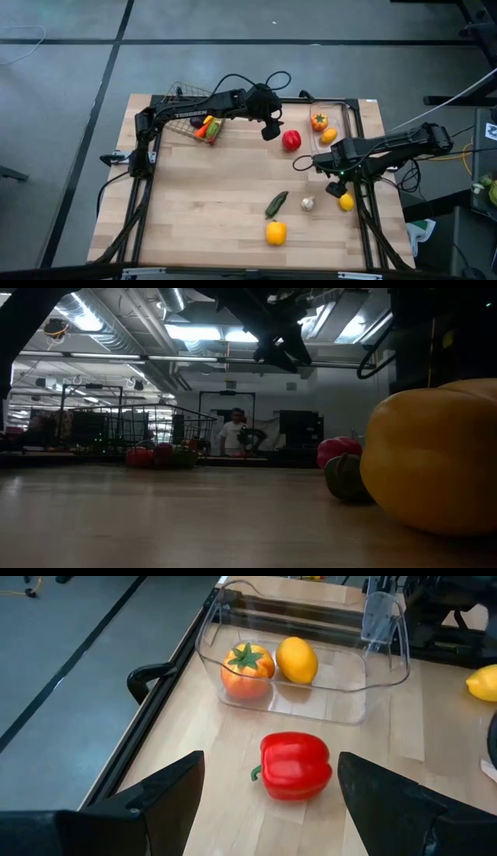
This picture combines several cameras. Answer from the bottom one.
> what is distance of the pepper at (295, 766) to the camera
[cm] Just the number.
26.4
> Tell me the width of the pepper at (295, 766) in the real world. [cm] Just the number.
7.5
